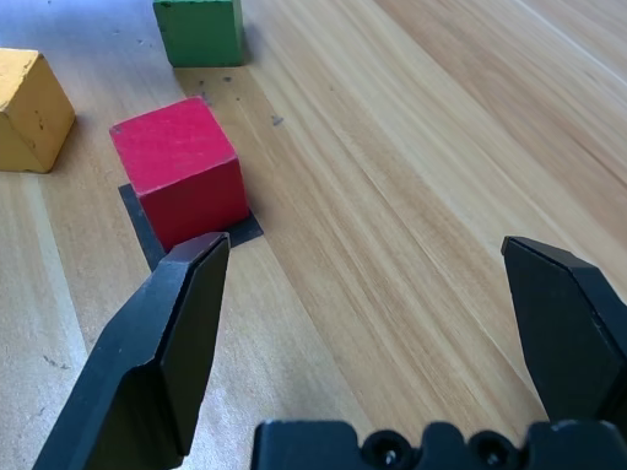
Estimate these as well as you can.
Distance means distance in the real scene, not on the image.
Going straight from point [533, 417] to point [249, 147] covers 17 cm.
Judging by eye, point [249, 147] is 24 cm from the camera.
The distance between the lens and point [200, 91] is 26 cm.
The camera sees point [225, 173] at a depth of 19 cm.
